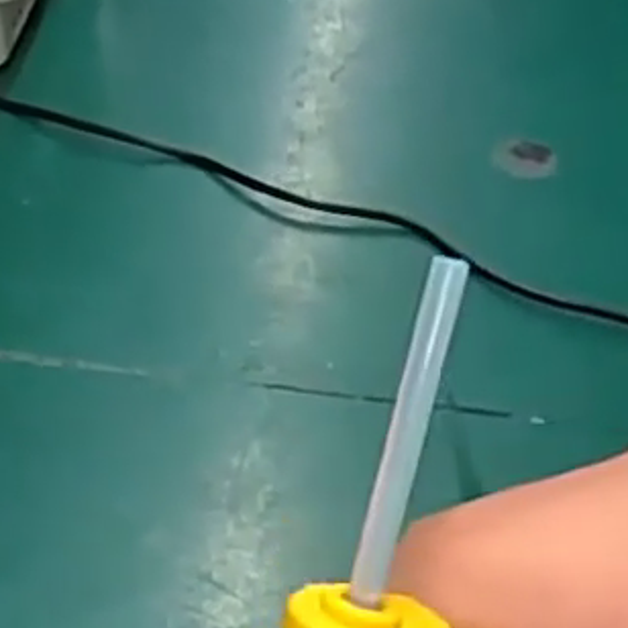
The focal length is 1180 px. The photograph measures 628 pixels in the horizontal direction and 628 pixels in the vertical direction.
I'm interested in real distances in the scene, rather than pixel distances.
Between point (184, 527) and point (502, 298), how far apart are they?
18.6cm

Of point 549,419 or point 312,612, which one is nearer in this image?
point 312,612

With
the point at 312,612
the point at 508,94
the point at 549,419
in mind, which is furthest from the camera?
the point at 508,94

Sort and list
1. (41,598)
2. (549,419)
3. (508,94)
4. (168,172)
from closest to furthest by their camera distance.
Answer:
(41,598), (549,419), (168,172), (508,94)

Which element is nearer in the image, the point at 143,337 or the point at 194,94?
the point at 143,337

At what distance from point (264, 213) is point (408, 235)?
73 mm

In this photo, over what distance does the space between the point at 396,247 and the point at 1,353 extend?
0.191 metres

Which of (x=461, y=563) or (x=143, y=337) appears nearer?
(x=461, y=563)

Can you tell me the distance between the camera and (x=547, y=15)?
2.468 feet

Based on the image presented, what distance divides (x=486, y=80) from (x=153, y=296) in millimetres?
258

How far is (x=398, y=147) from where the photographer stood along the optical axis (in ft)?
2.036

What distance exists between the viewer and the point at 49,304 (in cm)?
52.2

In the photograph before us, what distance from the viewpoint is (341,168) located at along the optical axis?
600mm

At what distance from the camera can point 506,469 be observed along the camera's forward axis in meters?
0.490

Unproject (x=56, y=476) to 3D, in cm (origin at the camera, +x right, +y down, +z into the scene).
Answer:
(-10.1, 6.3, 45.3)

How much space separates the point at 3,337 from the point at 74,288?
4.4 centimetres

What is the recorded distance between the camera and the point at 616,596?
0.896 ft

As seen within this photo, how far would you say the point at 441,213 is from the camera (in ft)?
1.913

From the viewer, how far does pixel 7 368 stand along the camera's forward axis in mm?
493

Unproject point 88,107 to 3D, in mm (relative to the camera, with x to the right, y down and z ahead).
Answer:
(-117, -107, 614)

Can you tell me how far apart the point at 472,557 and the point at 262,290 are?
279mm

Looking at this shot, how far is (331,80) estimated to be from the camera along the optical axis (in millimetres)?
665

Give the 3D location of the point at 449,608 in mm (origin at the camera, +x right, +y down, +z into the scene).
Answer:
(31, 68, 274)
